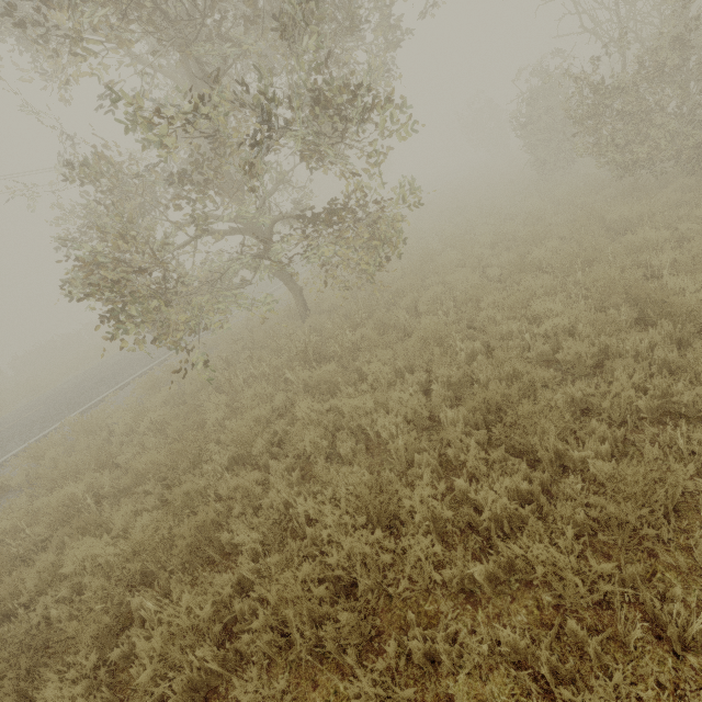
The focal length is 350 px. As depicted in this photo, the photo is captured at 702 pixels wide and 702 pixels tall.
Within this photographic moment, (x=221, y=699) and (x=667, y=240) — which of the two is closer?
(x=221, y=699)

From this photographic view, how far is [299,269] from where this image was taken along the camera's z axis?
20.0 m

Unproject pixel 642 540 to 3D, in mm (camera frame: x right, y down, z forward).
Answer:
(2296, 1492, 2768)

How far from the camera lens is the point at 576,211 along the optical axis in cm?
1024

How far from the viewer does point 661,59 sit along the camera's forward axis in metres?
8.31

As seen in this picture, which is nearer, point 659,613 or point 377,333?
point 659,613

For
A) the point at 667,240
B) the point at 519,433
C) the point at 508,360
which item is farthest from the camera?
the point at 667,240

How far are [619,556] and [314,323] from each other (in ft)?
24.8

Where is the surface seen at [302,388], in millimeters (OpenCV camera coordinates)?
(-984, 763, 7078)

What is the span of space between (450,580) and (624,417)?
2.72 m

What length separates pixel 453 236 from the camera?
1258 cm

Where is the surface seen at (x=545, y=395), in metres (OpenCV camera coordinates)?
(2.42, 0.55, 4.36)

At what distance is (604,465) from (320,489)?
3089mm

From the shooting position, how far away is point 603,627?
255cm

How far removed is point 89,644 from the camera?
351 centimetres

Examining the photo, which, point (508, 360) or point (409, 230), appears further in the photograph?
point (409, 230)

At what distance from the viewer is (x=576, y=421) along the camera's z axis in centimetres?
383

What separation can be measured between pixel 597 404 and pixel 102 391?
47.3 ft

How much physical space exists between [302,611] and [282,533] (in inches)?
54.5

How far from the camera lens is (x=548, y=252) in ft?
26.7

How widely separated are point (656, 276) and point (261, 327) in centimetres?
1008

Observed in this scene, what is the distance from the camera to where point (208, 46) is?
5934 mm

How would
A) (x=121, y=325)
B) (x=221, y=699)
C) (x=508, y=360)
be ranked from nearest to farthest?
(x=221, y=699) → (x=508, y=360) → (x=121, y=325)
